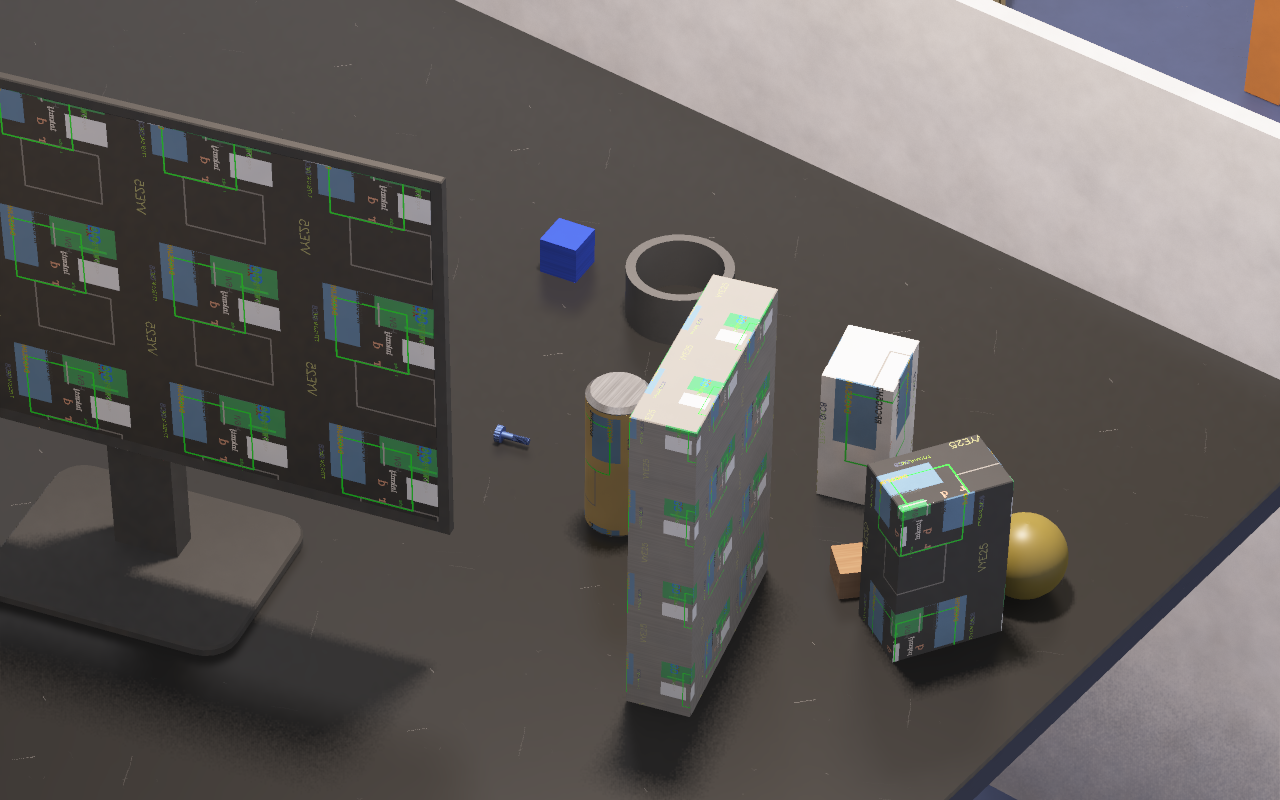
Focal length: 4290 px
the can at (609, 450) depth (feet):
11.1
the box at (700, 493) distance from viewpoint (feet):
10.4
Euclidean distance the bolt at (503, 434) to the box at (700, 493) (feet):
1.3
camera range to the monitor at (209, 354) (feet):
10.6
